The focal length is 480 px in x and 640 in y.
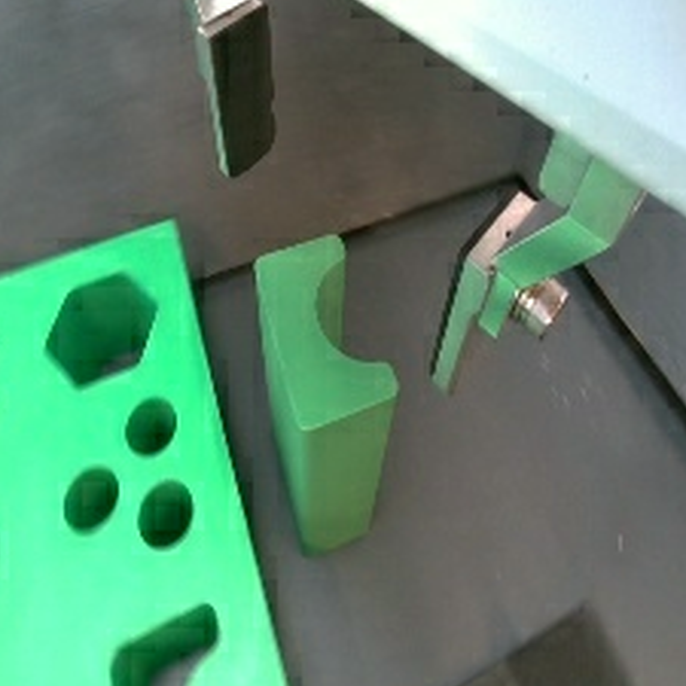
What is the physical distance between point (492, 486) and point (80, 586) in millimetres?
194

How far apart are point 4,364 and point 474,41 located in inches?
8.93

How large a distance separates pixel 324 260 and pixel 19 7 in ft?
0.69

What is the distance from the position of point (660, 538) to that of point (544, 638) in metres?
0.09

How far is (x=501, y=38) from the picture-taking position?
0.07 meters

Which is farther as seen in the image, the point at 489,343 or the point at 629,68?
the point at 489,343

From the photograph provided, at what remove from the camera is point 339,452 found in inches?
6.64

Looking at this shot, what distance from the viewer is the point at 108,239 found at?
273 millimetres

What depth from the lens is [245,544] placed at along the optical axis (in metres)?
0.18

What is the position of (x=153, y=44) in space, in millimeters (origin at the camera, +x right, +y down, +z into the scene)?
(-109, -129, 265)

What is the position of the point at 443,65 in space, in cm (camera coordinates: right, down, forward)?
(6.8, -14.1, 32.2)

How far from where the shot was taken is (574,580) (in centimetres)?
23.5

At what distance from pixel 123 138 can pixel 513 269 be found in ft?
0.80

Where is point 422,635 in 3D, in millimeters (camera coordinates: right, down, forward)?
(36, 100, 219)

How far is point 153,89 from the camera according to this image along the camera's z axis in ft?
0.88

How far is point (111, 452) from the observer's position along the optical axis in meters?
0.20

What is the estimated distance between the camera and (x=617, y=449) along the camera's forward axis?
26.8cm

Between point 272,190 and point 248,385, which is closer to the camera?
point 248,385

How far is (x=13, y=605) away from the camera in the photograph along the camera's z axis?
6.57 inches

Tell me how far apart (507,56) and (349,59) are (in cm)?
25.1

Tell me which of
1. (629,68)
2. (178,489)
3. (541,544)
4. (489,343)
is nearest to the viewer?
(629,68)

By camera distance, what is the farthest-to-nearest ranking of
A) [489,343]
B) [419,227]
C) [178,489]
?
[419,227] → [489,343] → [178,489]

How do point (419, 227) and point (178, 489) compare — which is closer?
point (178, 489)
